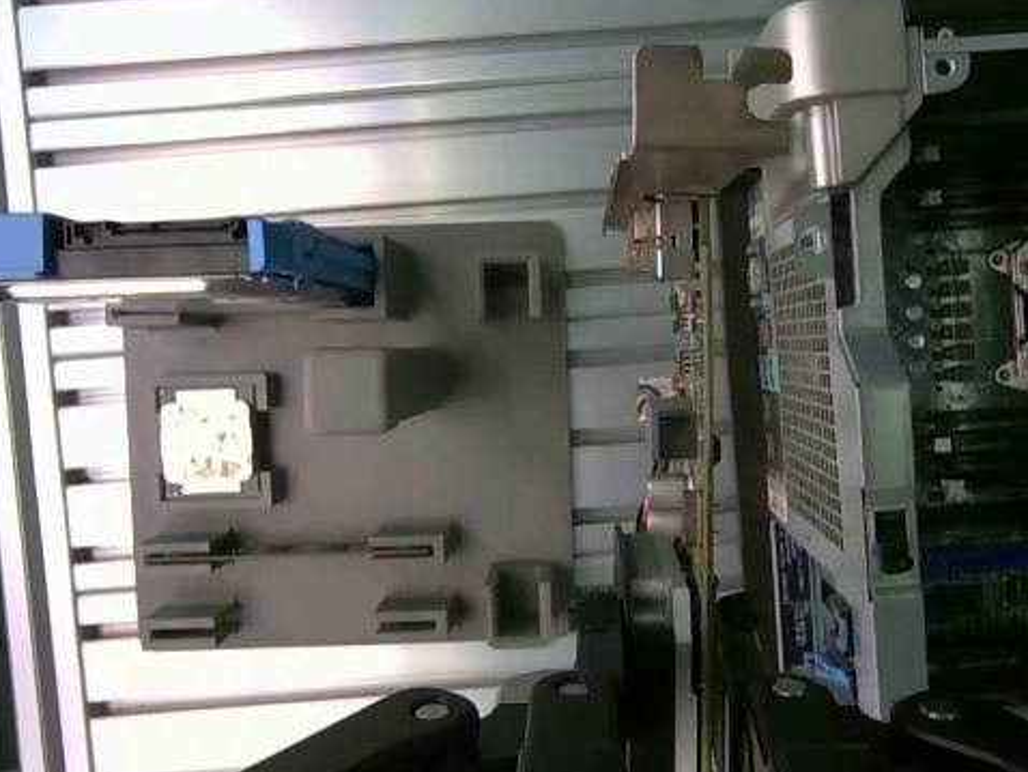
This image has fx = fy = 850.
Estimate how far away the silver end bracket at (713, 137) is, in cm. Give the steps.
Real span ~ 2.5 cm
Edges: (631, 137), (790, 137)
Span in pixels = 790 - 631 = 159 px
Distance from the camera = focal length * real span / span in pixels = 850 * 2.5 / 159 = 13.4 cm
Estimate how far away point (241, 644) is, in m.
0.42
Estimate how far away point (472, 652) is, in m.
0.43
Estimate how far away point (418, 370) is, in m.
0.35
